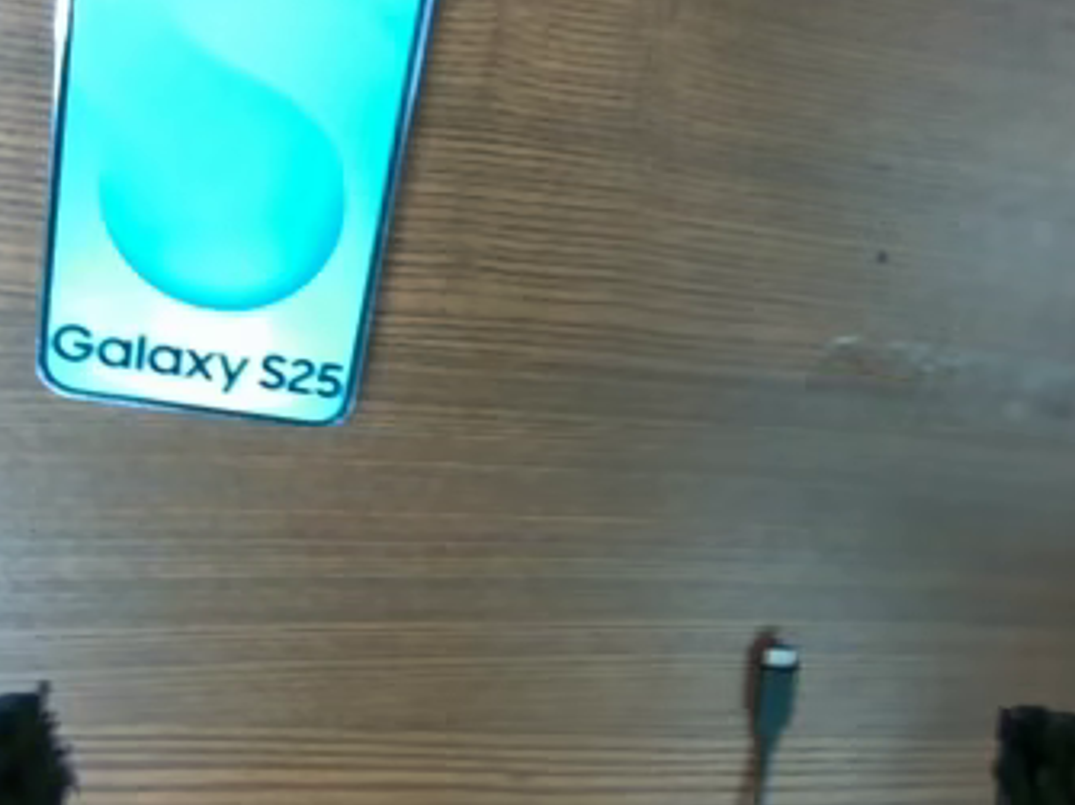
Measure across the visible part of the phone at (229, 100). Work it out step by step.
True size ~ 7.2 cm
Opposite edges: (55, 81), (409, 120)
Apparent size = sqrt((409 - 55)**2 + (120 - 81)**2) = 356 px
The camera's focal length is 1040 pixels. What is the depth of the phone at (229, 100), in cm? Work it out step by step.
Distance from the camera = focal length * true size / apparent size = 1040 * 7.2 / 356 = 21.0 cm
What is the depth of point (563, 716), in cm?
31.3
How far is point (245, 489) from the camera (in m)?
0.260
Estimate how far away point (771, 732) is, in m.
0.332
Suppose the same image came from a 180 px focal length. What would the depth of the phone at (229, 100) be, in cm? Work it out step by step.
Distance from the camera = focal length * true size / apparent size = 180 * 7.2 / 356 = 3.6 cm
